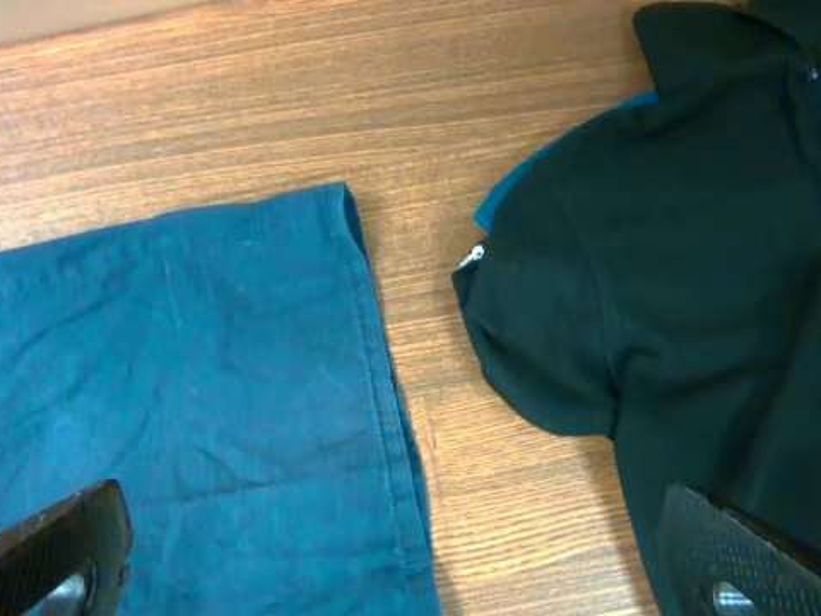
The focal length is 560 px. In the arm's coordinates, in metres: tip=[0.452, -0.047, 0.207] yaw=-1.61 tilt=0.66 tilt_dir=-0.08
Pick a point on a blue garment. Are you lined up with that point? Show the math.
Blue garment: pixel (645, 100)
Going straight down, the gripper lands at: (396, 462)
Offset right in the picture ~ 0.151 m
Offset up in the picture ~ 0.215 m
Picture right, in the arm's axes = (cos(yaw), sin(yaw)) = (cos(-1.61), sin(-1.61)) = (-0.039, -0.999)
Picture up, in the arm's axes = (-sin(yaw), cos(yaw)) = (0.999, -0.039)
Move = offset right * picture right + offset up * picture up = 0.151 * (-0.039, -0.999) + 0.215 * (0.999, -0.039) = (0.209, -0.159) m
Goal = tip + move = (0.452, -0.047) + (0.209, -0.159) = (0.661, -0.206) m
Length of the move = sqrt(0.209**2 + (-0.159)**2) = 0.263 m
Lined up (within 0.02 m)? 0.263 >= 0.02, so no
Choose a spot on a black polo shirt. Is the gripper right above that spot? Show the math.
Black polo shirt: pixel (707, 283)
Going straight down, the gripper lands at: (396, 462)
Offset right in the picture ~ 0.170 m
Offset up in the picture ~ 0.096 m
Picture right, in the arm's axes = (cos(yaw), sin(yaw)) = (cos(-1.61), sin(-1.61)) = (-0.039, -0.999)
Picture up, in the arm's axes = (-sin(yaw), cos(yaw)) = (0.999, -0.039)
Move = offset right * picture right + offset up * picture up = 0.170 * (-0.039, -0.999) + 0.096 * (0.999, -0.039) = (0.089, -0.174) m
Goal = tip + move = (0.452, -0.047) + (0.089, -0.174) = (0.541, -0.221) m
Length of the move = sqrt(0.089**2 + (-0.174)**2) = 0.195 m
Lined up (within 0.02 m)? 0.195 >= 0.02, so no
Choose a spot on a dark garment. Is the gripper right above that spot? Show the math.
Dark garment: pixel (151, 353)
Going straight down, the gripper lands at: (396, 462)
Offset right in the picture ~ -0.139 m
Offset up in the picture ~ 0.059 m
Picture right, in the arm's axes = (cos(yaw), sin(yaw)) = (cos(-1.61), sin(-1.61)) = (-0.039, -0.999)
Picture up, in the arm's axes = (-sin(yaw), cos(yaw)) = (0.999, -0.039)
Move = offset right * picture right + offset up * picture up = -0.139 * (-0.039, -0.999) + 0.059 * (0.999, -0.039) = (0.064, 0.137) m
Goal = tip + move = (0.452, -0.047) + (0.064, 0.137) = (0.516, 0.090) m
Length of the move = sqrt(0.064**2 + 0.137**2) = 0.151 m
Lined up (within 0.02 m)? 0.151 >= 0.02, so no
